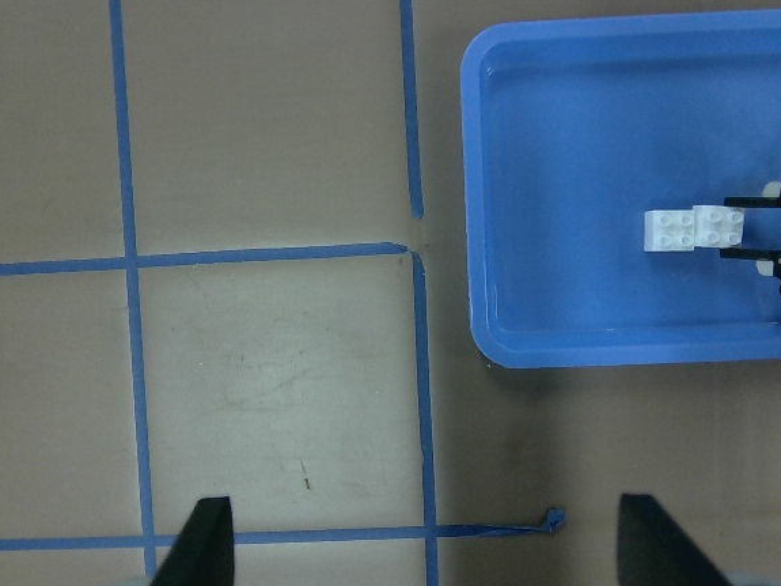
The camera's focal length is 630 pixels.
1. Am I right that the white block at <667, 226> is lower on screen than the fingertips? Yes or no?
No
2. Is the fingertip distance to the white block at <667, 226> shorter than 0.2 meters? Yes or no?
No
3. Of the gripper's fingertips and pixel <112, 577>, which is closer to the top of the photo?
The gripper's fingertips
